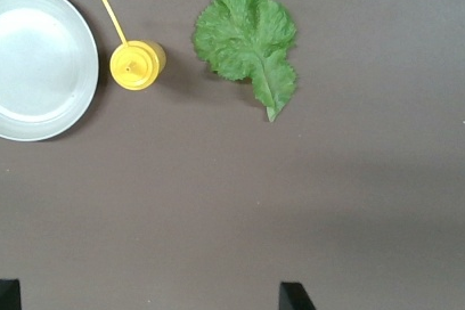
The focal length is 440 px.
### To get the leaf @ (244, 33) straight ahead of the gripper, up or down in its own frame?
Up

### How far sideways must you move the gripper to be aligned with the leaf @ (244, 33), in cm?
Right: 9.0 centimeters

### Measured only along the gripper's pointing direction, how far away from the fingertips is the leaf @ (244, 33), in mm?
393 millimeters

